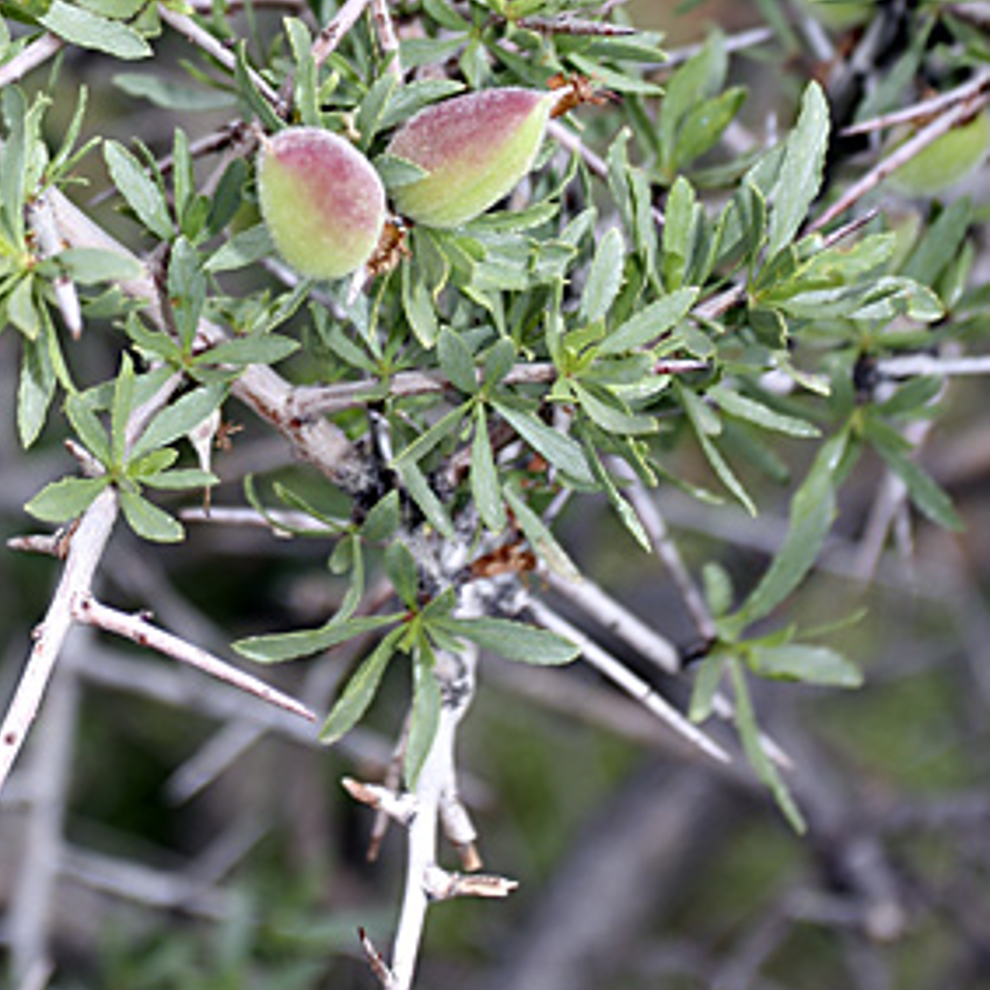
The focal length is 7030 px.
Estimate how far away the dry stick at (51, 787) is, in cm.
80.3
